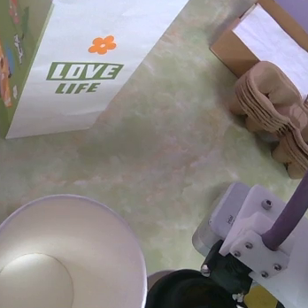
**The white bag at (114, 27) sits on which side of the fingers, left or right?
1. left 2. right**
1.

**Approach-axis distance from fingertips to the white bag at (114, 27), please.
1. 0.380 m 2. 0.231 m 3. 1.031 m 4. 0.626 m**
2.

